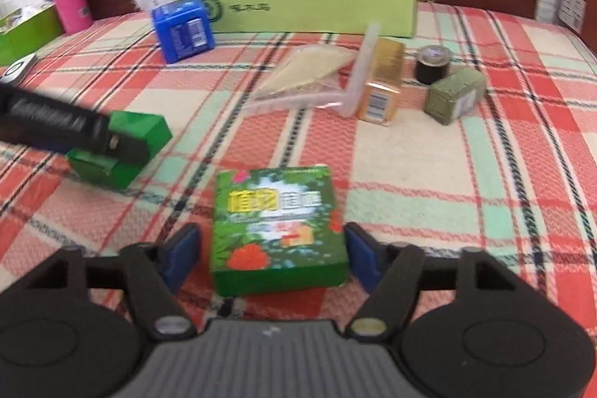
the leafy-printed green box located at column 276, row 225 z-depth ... 13.6 cm
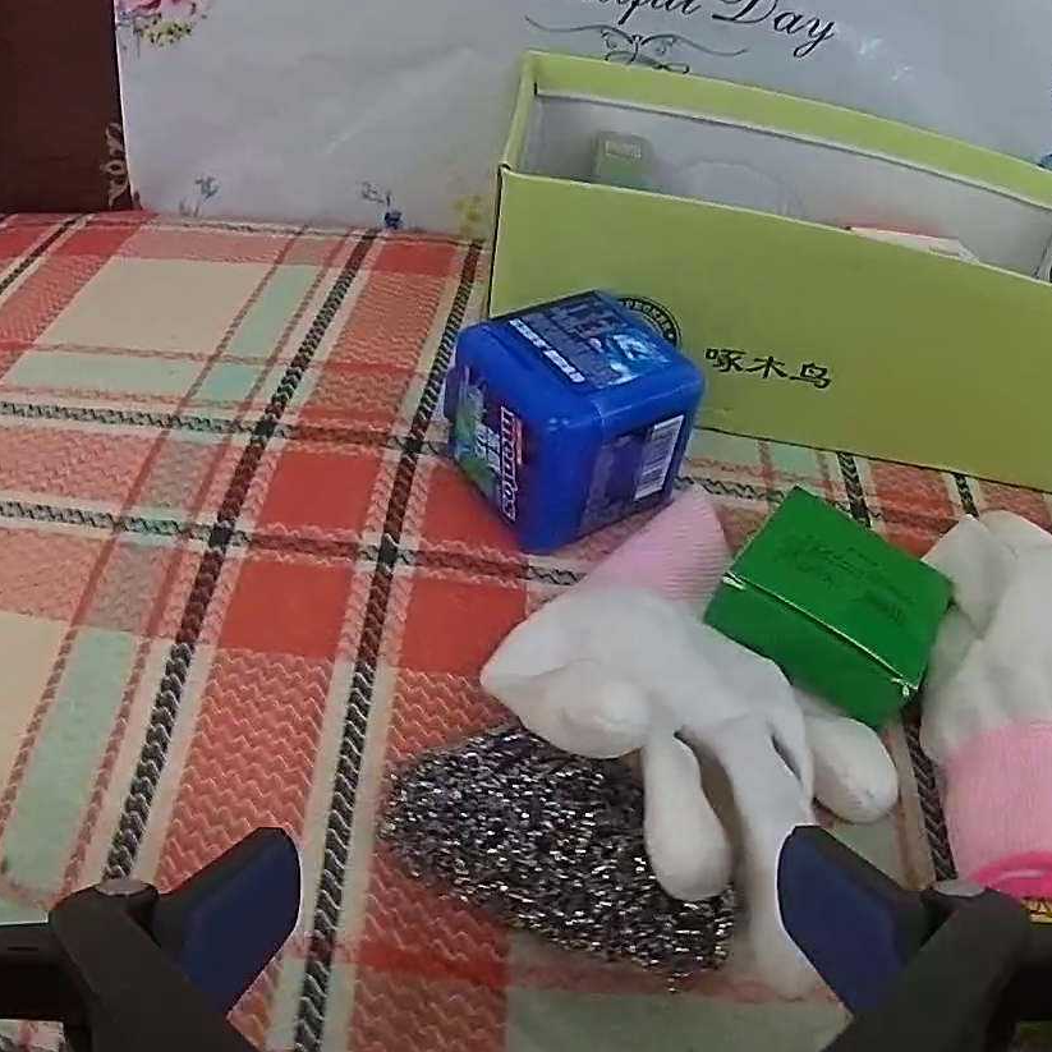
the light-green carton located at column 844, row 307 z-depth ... 29.4 cm
